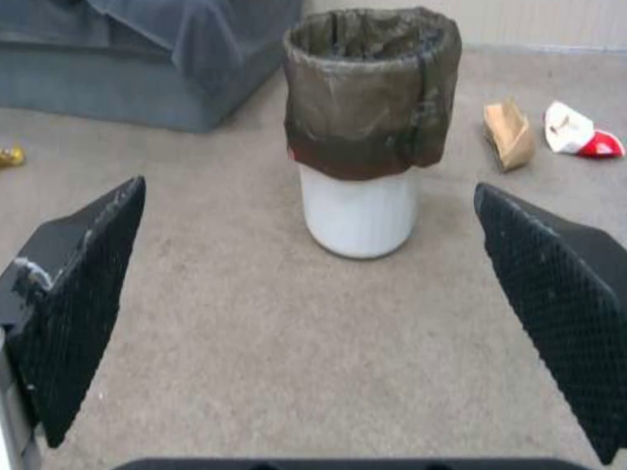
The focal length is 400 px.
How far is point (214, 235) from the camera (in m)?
0.745
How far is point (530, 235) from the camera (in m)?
0.094
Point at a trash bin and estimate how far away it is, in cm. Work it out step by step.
Pixel: (367, 130)
Edges: (285, 132), (447, 134)
Span in the image = √((447 − 285)² + (134 − 132)²) = 162 px
Real span ≈ 23.7 cm
Depth = focal length × real span ÷ span in the image = 400 × 23.7 ÷ 162 = 58.5 cm
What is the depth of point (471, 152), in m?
0.885
